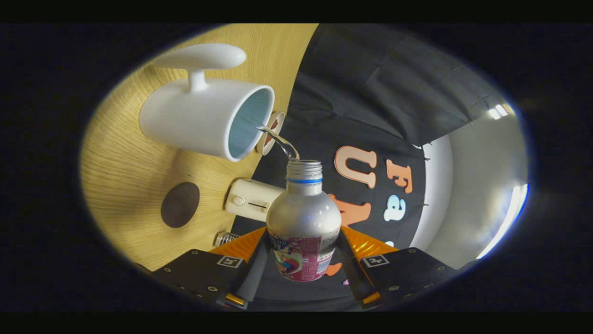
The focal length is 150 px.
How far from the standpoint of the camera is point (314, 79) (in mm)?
785

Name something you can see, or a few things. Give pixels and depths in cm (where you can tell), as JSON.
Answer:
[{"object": "dark round coaster", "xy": [180, 205], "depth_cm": 20.1}, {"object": "small bottle", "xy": [303, 224], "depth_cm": 10.1}, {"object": "large rounded white handle", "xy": [201, 59]}, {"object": "wooden table", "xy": [121, 172]}, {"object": "white cup", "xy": [205, 116], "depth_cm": 8.0}]

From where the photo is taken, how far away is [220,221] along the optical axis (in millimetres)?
493

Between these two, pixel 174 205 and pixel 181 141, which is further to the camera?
pixel 174 205

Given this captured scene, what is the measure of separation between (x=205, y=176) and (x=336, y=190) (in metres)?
0.75

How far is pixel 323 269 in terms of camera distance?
0.12m

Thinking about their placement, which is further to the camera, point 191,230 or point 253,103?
point 191,230

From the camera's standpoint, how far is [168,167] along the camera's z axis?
0.15 m

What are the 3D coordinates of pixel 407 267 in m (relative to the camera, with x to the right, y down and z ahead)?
(0.062, 0.063, 0.049)

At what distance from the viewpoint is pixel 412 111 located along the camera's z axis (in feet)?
2.46

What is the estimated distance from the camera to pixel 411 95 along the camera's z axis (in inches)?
24.97

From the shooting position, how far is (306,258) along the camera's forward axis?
10.5 centimetres

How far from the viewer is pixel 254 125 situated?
163mm

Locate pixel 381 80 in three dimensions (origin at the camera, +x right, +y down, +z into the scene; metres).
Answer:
(0.474, -0.570, 0.641)

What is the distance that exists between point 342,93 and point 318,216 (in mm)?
971

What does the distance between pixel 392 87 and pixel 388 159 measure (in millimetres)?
588

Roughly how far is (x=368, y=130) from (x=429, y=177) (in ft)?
3.55

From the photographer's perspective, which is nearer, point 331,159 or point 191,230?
point 191,230
